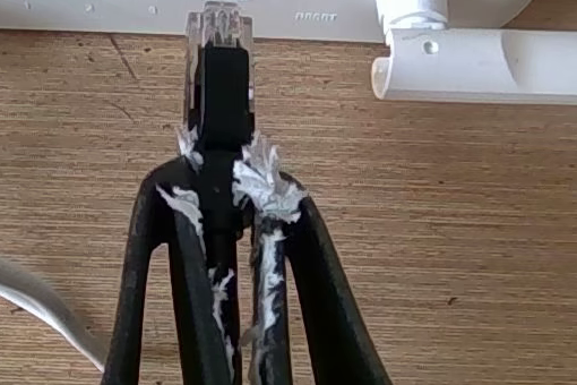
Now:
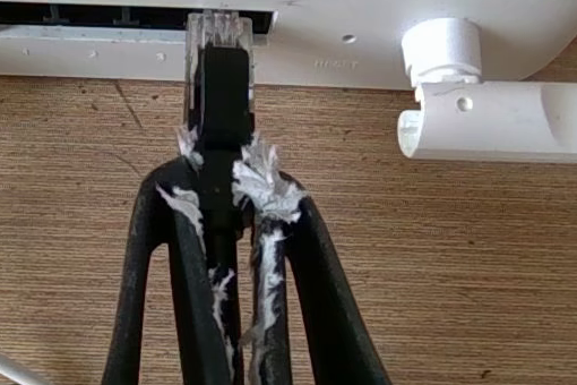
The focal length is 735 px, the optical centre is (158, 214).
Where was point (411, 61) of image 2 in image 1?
[383, 10]
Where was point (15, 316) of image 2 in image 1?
[17, 248]
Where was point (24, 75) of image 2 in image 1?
[25, 28]
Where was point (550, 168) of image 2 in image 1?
[515, 115]
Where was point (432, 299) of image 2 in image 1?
[404, 234]
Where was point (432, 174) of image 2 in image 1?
[405, 121]
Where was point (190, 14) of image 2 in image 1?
out of view
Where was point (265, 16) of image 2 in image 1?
out of view
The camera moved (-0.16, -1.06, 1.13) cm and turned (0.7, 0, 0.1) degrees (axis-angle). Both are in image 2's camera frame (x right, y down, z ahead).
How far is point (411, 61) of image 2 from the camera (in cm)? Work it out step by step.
Match in image 1: (383, 10)
Lens distortion: small
Corrected for the turn = (383, 10) rotated by (-0.7, 0, -0.1) degrees = (382, 19)
Disparity in y = 19 - 61 = -42 px
Pixels from centre = 19 - 214 = -195 px
Depth = (focal length · move down - pixels from centre · move ahead) / disparity = (735 · (-1.06) - (-195) · 1.13) / (-42) = (-779.1 - (-220.35)) / (-42) = -558.75 / (-42) = 13.3 cm
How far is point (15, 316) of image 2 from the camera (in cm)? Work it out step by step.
Match in image 1: (17, 248)
Lens distortion: small
Corrected for the turn = (17, 248) rotated by (-0.7, 0, -0.1) degrees = (17, 257)
Disparity in y = 257 - 316 = -59 px
Pixels from centre = 257 - 214 = 43 px
Depth = (focal length · move down - pixels from centre · move ahead) / disparity = (735 · (-1.06) - 43 · 1.13) / (-59) = (-779.1 - 48.59) / (-59) = -827.69 / (-59) = 14.0 cm
